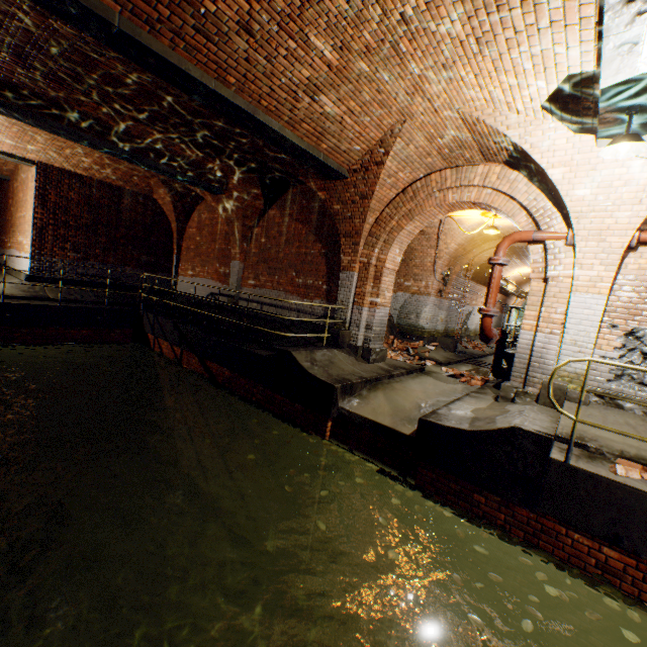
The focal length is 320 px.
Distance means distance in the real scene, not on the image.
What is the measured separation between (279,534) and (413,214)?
7.83 meters

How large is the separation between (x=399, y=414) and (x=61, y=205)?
13.2 metres

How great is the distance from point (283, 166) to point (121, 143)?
4.01m

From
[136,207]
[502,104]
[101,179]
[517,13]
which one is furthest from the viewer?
[136,207]

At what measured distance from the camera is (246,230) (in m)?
11.3

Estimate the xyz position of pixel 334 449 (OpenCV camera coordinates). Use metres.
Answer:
(0.20, 2.31, 5.95)

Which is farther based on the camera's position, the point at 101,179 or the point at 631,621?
the point at 101,179

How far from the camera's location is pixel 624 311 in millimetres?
5312

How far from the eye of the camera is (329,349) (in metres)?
7.84

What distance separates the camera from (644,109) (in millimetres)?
3807

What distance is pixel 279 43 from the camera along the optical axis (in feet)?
13.7

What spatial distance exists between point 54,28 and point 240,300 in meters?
7.98

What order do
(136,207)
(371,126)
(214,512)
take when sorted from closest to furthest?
1. (371,126)
2. (214,512)
3. (136,207)

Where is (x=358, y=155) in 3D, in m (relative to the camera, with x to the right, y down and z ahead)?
(0.73, -3.53, 6.79)

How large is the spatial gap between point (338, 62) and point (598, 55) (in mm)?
2979

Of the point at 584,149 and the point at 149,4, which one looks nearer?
the point at 149,4

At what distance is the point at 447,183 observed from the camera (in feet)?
23.1

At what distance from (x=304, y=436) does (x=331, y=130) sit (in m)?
5.79

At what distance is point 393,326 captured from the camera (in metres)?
13.3

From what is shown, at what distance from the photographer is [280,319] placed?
404 inches

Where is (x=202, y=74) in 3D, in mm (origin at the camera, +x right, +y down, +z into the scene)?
(-1718, -3545, 4602)

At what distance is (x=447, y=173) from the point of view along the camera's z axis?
7043 millimetres
